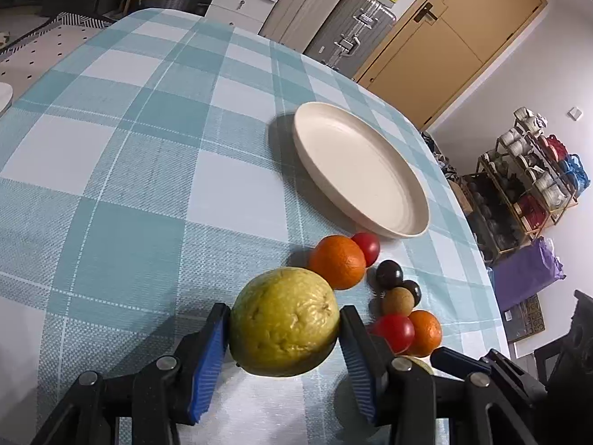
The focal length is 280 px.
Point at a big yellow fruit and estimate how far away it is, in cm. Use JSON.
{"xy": [285, 313], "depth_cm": 9.6}
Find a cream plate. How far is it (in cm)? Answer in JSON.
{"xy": [349, 160], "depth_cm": 30.6}
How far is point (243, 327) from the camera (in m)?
0.097
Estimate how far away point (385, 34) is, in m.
1.197
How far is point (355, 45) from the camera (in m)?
1.288
